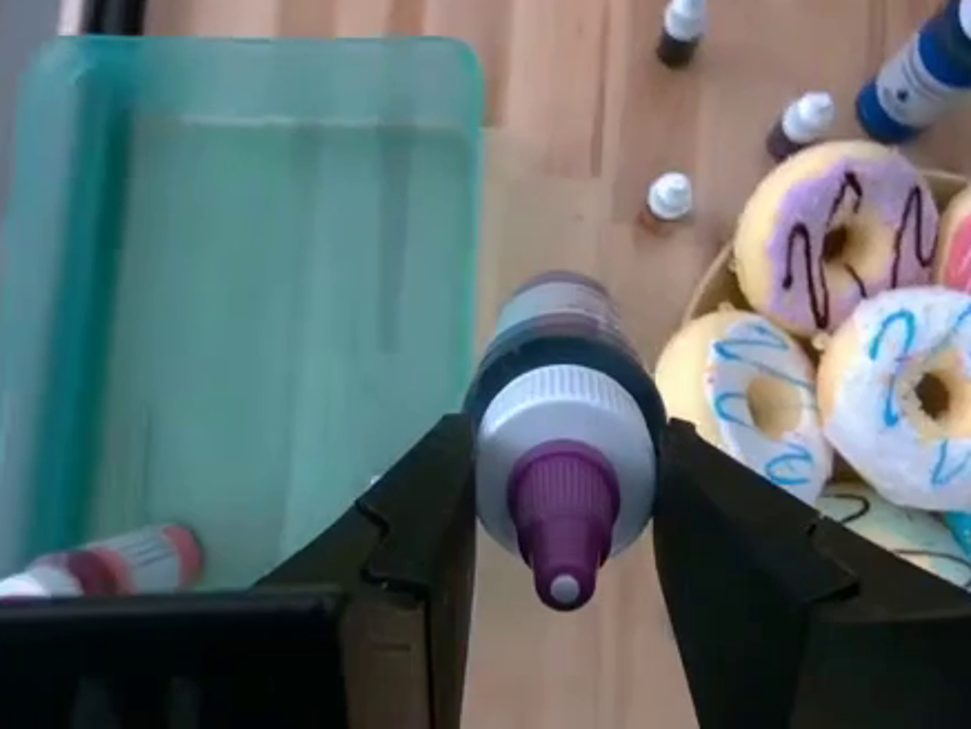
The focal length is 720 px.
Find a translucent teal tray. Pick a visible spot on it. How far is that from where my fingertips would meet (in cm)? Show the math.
Where the fingertips would meet: at (585, 460), depth ≈ 11.0 cm
Translucent teal tray: at (234, 336), depth ≈ 33.3 cm
Ahead = object depth − fingertip depth = 33.3 − 11.0 = 22.3 cm
Right of the fingertips ≈ -14.2 cm
Down from the fingertips ≈ -1.8 cm
Total distance = √(ahead² + right² + down²) = √(22.3² + (-14.2)² + (-1.8)²) = 26.5 cm
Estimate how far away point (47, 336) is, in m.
0.305
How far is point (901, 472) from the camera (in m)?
0.261
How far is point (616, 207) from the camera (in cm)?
33.5
